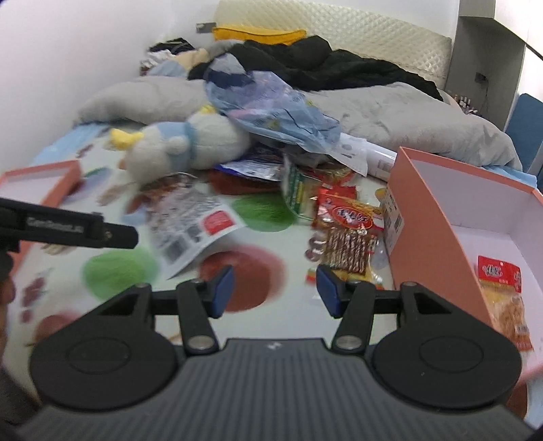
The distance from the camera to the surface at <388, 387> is 0.040m.
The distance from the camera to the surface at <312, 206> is 0.364m.
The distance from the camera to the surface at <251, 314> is 0.238m.
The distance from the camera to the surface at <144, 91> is 0.607m.
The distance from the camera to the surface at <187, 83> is 0.632m.
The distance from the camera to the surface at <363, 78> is 0.698m.
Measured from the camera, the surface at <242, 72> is 0.409m away.
